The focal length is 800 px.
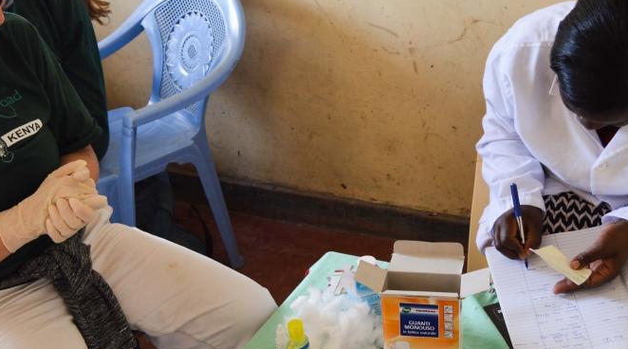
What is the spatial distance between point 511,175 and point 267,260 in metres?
1.29

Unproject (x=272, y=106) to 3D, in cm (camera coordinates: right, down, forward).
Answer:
(-15, -24, 288)

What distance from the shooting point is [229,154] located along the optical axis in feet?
10.1

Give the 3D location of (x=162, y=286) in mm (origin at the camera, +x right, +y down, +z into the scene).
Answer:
(-329, 244, 1723)

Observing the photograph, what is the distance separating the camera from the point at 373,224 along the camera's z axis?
9.56 ft

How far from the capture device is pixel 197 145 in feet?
8.76

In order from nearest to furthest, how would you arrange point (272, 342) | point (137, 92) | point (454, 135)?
point (272, 342) < point (454, 135) < point (137, 92)

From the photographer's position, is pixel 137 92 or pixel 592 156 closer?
pixel 592 156

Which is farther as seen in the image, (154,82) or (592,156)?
(154,82)

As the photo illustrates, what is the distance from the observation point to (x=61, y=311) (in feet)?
5.21

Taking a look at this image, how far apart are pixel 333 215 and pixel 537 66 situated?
1.40 metres

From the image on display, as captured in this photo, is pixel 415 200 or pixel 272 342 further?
pixel 415 200

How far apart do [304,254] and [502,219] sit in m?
1.31

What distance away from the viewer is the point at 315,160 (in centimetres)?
293

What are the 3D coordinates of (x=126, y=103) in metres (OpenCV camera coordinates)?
(-0.76, -0.29, 3.21)

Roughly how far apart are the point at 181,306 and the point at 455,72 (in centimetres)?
120

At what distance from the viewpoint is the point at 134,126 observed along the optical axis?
7.72ft

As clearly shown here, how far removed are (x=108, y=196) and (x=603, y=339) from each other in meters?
1.56

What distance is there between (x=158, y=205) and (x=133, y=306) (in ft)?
3.56

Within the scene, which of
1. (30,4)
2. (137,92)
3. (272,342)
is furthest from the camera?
(137,92)

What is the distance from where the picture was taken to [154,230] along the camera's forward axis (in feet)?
8.93

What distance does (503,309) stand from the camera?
4.85 feet

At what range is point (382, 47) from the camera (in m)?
2.54
